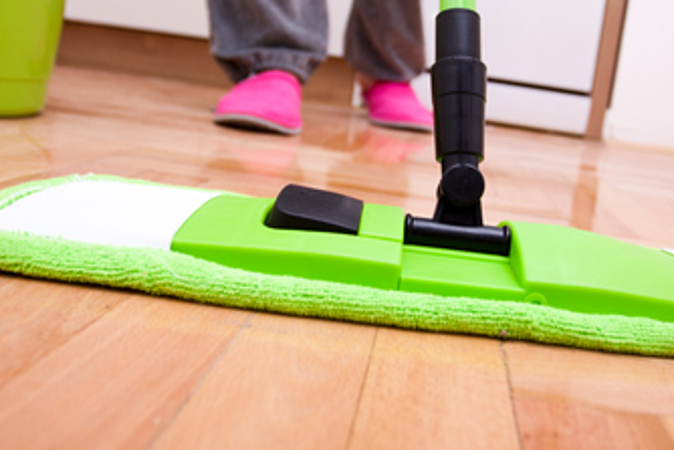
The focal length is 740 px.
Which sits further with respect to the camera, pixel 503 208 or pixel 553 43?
pixel 553 43

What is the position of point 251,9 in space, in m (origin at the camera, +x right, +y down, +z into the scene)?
(-0.12, -0.30, 1.02)

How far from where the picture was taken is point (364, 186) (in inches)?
27.0

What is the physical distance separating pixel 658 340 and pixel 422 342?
112 mm

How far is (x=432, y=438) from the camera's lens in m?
0.26

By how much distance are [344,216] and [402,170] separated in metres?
0.41

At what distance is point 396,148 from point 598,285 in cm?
64

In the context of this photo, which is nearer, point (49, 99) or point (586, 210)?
point (586, 210)

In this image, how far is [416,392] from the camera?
30cm

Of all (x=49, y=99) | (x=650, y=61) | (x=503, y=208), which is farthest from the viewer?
(x=650, y=61)

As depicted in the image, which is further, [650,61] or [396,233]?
[650,61]

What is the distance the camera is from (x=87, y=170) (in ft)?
2.04

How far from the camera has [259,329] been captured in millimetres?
343

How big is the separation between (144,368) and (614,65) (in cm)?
150

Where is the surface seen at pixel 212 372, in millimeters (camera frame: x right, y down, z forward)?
(-46, 55, 296)

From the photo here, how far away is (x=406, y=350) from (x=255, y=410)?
0.09 meters

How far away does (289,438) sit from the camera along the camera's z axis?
0.83 feet

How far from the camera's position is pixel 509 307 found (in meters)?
0.35

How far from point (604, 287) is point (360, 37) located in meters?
0.96

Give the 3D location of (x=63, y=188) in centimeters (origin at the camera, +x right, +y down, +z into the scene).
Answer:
(-16, -2, 45)

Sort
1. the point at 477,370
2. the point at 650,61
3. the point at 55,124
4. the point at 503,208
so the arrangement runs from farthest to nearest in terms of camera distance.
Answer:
the point at 650,61, the point at 55,124, the point at 503,208, the point at 477,370

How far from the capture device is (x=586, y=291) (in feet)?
1.18

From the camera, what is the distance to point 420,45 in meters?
1.23
